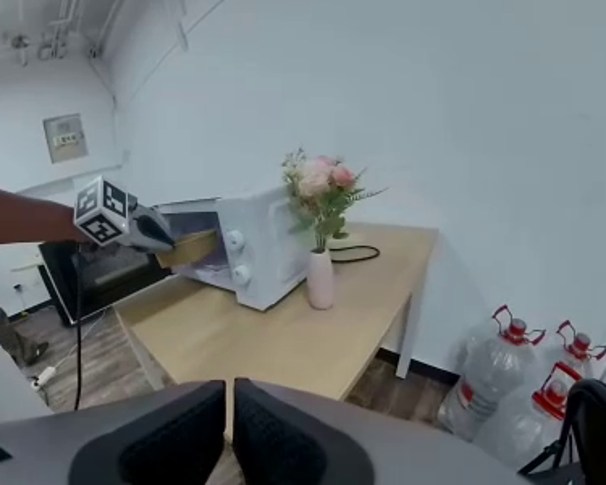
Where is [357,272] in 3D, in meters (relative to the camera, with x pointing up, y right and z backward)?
(-0.078, 0.148, -0.670)

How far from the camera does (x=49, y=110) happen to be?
65.54 inches

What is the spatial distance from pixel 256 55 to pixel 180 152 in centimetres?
99.0

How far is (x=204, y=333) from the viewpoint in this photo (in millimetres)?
439

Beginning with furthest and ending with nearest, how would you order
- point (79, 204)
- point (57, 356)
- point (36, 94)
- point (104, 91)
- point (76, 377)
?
point (104, 91)
point (36, 94)
point (57, 356)
point (76, 377)
point (79, 204)

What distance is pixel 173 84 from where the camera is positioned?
60.50 inches

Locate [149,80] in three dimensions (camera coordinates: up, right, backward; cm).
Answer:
(152.0, -127.2, -169.3)

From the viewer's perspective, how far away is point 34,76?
1.433 m

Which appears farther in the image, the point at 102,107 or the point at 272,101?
the point at 102,107

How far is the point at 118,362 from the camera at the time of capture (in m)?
1.235

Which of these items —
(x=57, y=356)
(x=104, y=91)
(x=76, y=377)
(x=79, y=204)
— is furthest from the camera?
(x=104, y=91)

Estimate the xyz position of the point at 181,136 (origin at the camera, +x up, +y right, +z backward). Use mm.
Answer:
(848, -893, -1658)

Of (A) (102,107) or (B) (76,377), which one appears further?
(A) (102,107)

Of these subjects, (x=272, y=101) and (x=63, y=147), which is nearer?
(x=272, y=101)

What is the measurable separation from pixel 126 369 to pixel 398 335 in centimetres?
163.4

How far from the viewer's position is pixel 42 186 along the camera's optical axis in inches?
67.10

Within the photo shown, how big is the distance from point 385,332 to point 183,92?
193.9cm

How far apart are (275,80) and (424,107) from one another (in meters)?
0.709

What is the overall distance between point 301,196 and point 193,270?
408 mm

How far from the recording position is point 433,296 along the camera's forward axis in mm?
1023

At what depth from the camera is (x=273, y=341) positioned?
0.421m

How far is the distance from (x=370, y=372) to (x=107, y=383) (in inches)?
61.66

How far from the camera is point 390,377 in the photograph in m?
1.164
